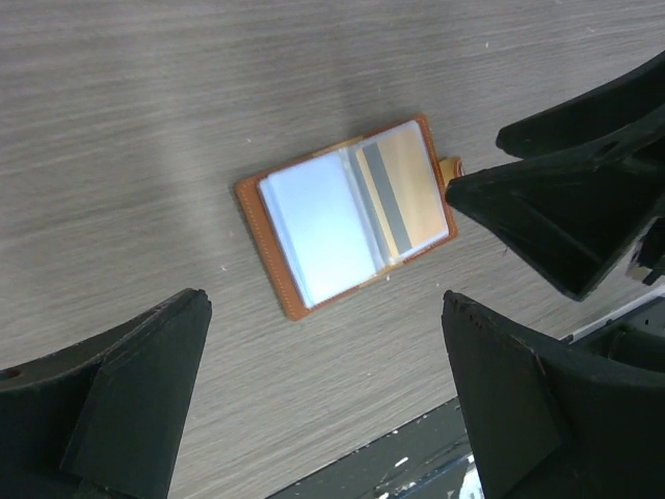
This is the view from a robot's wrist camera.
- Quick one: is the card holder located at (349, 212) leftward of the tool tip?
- Nope
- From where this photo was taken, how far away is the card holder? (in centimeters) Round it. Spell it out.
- Twenty-nine centimetres
